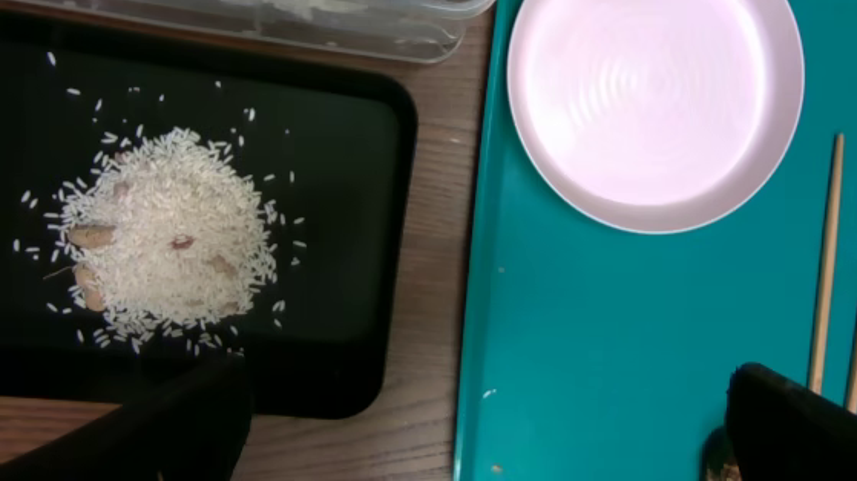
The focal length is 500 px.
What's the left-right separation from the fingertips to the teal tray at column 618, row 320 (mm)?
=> Right: 82 millimeters
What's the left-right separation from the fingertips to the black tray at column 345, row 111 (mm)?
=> Left: 85 millimeters
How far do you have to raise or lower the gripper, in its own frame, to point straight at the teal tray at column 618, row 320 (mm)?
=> Down: 137 millimeters
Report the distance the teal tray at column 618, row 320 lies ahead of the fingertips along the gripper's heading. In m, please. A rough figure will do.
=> 0.19 meters
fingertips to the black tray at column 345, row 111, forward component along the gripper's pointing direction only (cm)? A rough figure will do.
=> 21 centimeters
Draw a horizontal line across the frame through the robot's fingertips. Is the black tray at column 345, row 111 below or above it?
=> Above
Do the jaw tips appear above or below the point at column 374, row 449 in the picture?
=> Above
